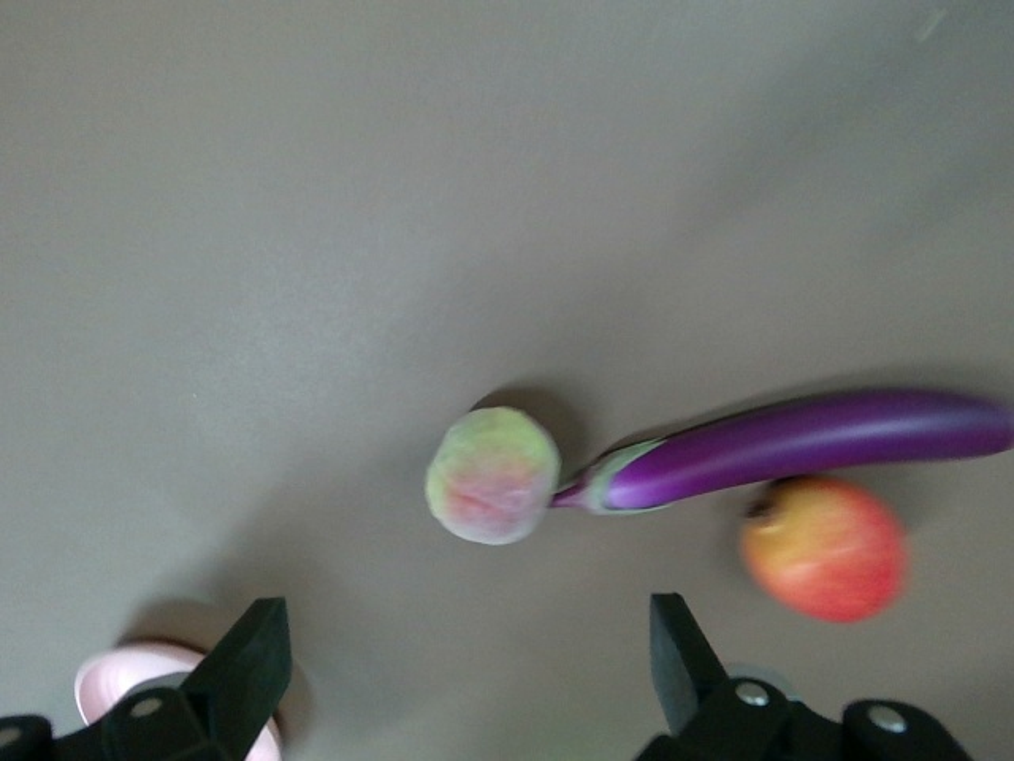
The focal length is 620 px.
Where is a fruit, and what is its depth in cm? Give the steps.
Pixel: (821, 543)
Endpoints: (795, 609), (856, 487)
Apparent size = sqrt((856 - 795)**2 + (609 - 487)**2) = 136 px
Real size ~ 7.3 cm
Distance from the camera = focal length * real size / apparent size = 620 * 7.3 / 136 = 33.3 cm
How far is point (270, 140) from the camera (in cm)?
34.4
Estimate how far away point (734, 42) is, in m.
0.285
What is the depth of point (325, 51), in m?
0.319
